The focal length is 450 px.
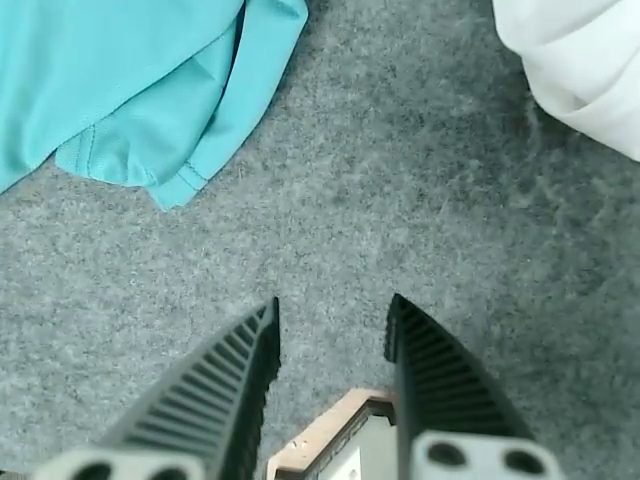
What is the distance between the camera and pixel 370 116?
0.199 meters

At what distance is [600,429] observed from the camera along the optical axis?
0.229 m

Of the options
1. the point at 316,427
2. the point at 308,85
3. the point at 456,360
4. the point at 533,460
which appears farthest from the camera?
the point at 316,427

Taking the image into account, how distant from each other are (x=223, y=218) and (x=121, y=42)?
8.3cm

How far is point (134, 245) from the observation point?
220mm

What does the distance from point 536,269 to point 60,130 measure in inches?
8.50

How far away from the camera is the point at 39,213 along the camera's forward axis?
219 mm

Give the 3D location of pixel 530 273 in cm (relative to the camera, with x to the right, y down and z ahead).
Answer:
(9.9, 1.4, 21.1)

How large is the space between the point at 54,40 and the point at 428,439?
0.598 ft

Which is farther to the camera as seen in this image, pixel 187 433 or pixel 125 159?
pixel 125 159

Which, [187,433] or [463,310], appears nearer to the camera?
[187,433]

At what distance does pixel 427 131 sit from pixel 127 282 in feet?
0.526

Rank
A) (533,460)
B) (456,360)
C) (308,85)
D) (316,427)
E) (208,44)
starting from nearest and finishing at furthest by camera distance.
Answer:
1. (533,460)
2. (456,360)
3. (208,44)
4. (308,85)
5. (316,427)

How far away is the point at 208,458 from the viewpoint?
0.076m

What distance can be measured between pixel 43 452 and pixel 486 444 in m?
0.270

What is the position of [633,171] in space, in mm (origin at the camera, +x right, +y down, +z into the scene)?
(137, -31, 197)

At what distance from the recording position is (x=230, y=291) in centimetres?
22.2

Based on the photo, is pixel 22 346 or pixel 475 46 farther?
pixel 22 346

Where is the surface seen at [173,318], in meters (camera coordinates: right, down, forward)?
(-0.073, 0.038, 0.227)

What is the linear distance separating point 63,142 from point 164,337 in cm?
10.3

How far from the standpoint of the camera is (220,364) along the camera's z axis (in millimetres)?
99

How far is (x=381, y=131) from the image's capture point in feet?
0.655

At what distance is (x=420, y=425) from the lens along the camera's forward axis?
81mm
